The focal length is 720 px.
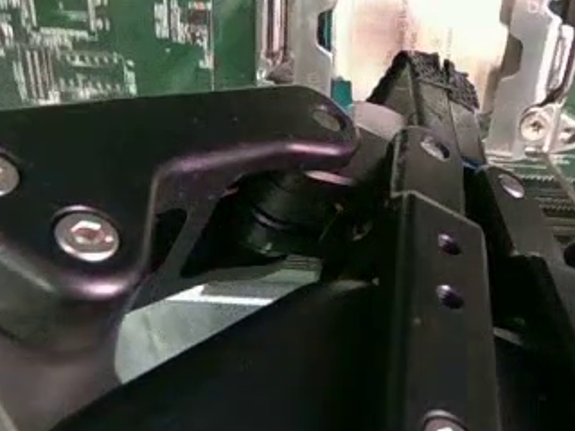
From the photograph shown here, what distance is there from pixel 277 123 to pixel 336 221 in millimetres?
19

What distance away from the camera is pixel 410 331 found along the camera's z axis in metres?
0.074

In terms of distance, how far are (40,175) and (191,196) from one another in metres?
0.021

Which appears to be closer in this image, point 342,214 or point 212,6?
point 342,214

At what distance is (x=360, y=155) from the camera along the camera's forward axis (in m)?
0.116

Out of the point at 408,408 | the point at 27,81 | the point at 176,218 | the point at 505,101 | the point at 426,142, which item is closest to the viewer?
the point at 408,408

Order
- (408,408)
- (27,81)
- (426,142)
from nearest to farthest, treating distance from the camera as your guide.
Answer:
(408,408), (426,142), (27,81)

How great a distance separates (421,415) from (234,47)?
0.141 metres

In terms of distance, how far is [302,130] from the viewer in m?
0.105

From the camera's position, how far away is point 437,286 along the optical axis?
82mm

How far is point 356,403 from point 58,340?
0.029 m

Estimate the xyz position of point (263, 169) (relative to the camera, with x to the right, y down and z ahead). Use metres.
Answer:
(-0.003, -0.006, 0.100)

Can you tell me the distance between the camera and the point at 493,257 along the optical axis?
0.106 m

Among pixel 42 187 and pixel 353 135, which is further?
pixel 353 135

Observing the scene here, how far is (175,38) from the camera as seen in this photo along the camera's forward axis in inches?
7.46

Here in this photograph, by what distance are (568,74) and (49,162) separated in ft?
0.461

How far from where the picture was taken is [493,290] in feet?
0.347

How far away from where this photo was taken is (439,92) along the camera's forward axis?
14.5 cm

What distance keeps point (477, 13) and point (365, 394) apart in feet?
0.406

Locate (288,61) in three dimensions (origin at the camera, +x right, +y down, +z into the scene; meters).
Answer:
(0.000, -0.040, 0.183)

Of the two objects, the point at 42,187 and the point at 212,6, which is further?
the point at 212,6

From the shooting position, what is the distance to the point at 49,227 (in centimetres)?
7.1

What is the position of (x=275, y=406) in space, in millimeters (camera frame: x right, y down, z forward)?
(-1, 18, 70)
